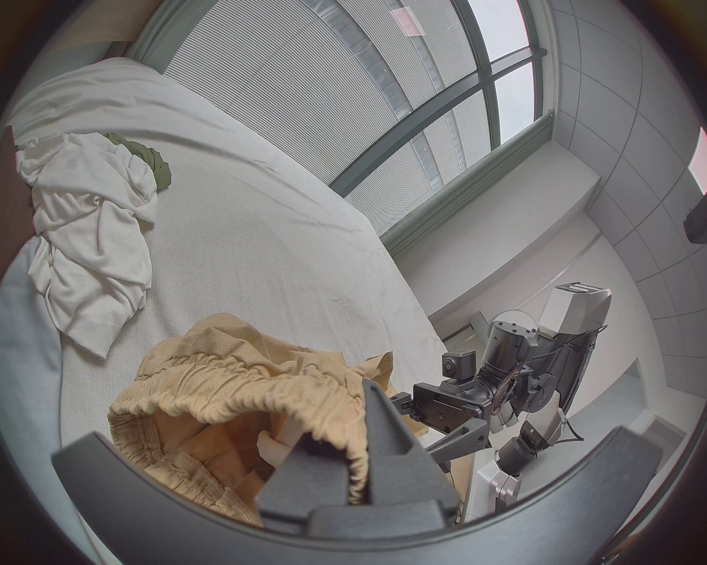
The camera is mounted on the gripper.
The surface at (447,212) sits one hundred eighty-two centimetres from the camera.
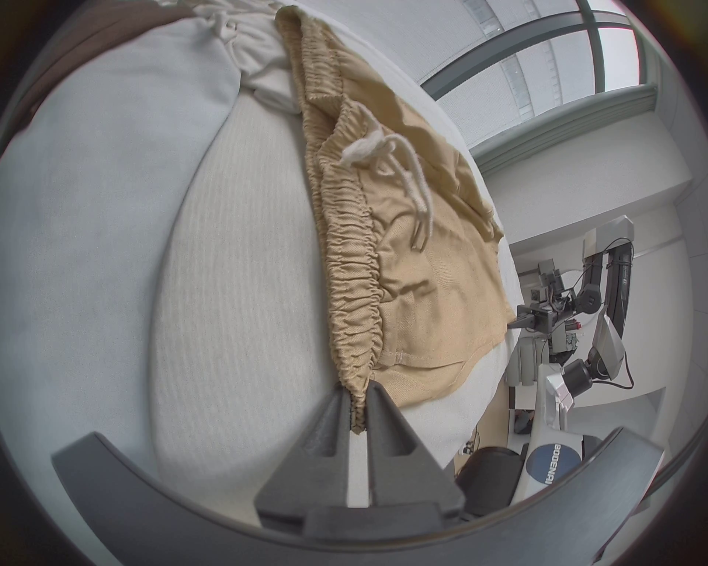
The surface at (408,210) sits thirteen centimetres from the camera.
